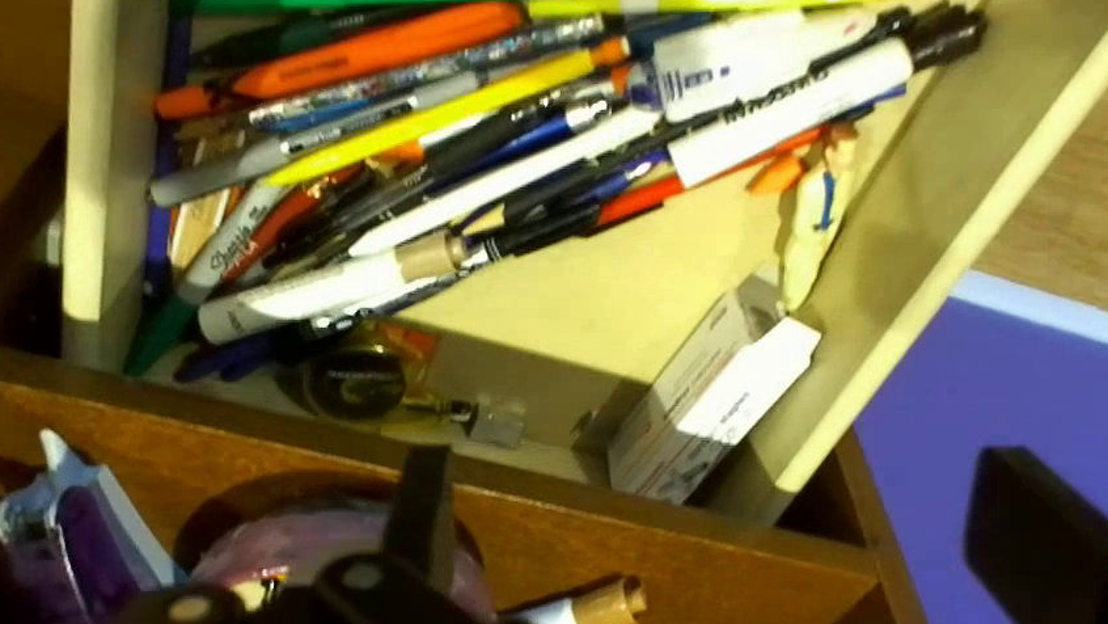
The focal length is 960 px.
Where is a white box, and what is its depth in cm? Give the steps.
Position in the image: (740, 362)
Edges: (667, 363), (745, 435)
Size in the image = √((745 − 667)² + (435 − 363)²) = 106 px
Actual size ≈ 4.9 cm
Depth = focal length × actual size / size in the image = 960 × 4.9 / 106 = 44.4 cm
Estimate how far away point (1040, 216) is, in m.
1.67
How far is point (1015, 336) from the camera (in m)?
1.79
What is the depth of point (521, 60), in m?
0.34
